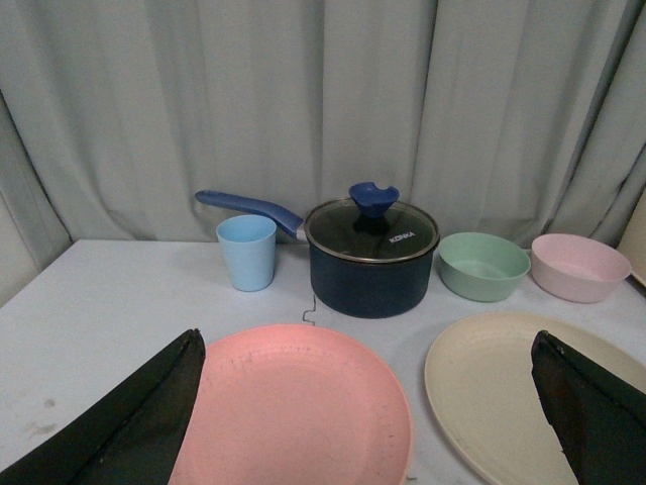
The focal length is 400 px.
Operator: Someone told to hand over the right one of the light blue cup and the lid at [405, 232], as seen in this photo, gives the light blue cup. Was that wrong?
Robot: Yes.
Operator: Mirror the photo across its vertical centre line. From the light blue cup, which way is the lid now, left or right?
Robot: Left.
